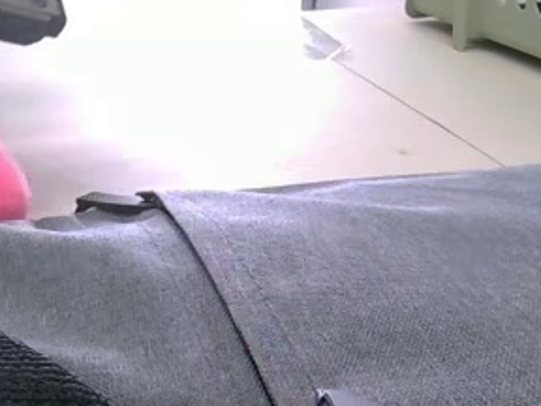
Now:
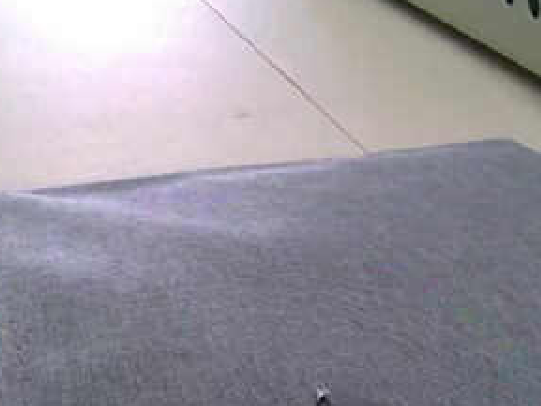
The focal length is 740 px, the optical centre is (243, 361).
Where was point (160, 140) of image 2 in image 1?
[336, 174]
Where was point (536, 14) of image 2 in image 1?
out of view
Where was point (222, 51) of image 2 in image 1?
[371, 104]
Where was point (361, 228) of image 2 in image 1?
out of view
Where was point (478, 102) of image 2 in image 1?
out of view
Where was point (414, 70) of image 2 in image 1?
out of view
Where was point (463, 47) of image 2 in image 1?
out of view
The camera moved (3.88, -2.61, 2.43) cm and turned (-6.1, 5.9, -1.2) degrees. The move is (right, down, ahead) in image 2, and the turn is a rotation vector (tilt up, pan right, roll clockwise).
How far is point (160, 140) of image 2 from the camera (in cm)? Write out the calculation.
Match in image 1: (336, 174)
Lens distortion: small
Without the rotation = (336, 174) rotated by (6.1, -5.9, 1.2) degrees = (266, 91)
Shift in x = 266 - 160 = 106 px
Pixels from centre = 266 - 243 = 23 px
Depth = (focal length × move right - pixels from centre × move ahead) / shift = (740 × 3.88 - 23 × 2.43) / 106 = (2871.2 - 55.89) / 106 = 2815.31 / 106 = 26.6 cm
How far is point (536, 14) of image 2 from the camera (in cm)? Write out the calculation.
Match in image 1: out of view, so can't triangulate
Depth by eye ≈ 35.0 cm
